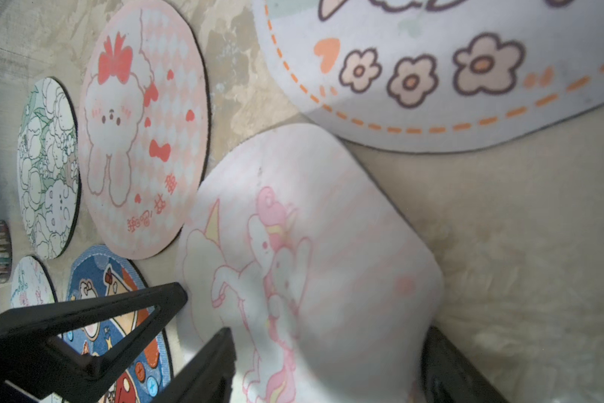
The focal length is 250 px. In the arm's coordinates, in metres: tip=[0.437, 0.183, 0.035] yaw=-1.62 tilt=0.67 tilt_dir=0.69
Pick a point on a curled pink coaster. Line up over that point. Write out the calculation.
Curled pink coaster: at (306, 267)
Spot straight below the gripper: (334, 341)
Error right in the image ≈ -0.015 m
Error up in the image ≈ 0.024 m
Image right, in the arm's axes = (cos(yaw), sin(yaw)) = (cos(-1.62), sin(-1.62)) = (-0.049, -0.999)
Image up, in the arm's axes = (-sin(yaw), cos(yaw)) = (0.999, -0.049)
Move = error right · image right + error up · image up = -0.015 · (-0.049, -0.999) + 0.024 · (0.999, -0.049) = (0.025, 0.014) m
Goal = tip + move = (0.437, 0.183) + (0.025, 0.014) = (0.462, 0.197) m
Length of the move = √(0.025² + 0.014²) = 0.029 m
Lined up before moving (within 0.02 m)? 0.029 ≥ 0.02, so no
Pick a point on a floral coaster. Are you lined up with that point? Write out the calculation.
Floral coaster: at (48, 176)
Spot straight below the gripper: (334, 341)
Error right in the image ≈ -0.350 m
Error up in the image ≈ 0.077 m
Image right, in the arm's axes = (cos(yaw), sin(yaw)) = (cos(-1.62), sin(-1.62)) = (-0.049, -0.999)
Image up, in the arm's axes = (-sin(yaw), cos(yaw)) = (0.999, -0.049)
Move = error right · image right + error up · image up = -0.350 · (-0.049, -0.999) + 0.077 · (0.999, -0.049) = (0.094, 0.346) m
Goal = tip + move = (0.437, 0.183) + (0.094, 0.346) = (0.531, 0.529) m
Length of the move = √(0.094² + 0.346²) = 0.359 m
Lined up (within 0.02 m)? 0.359 ≥ 0.02, so no
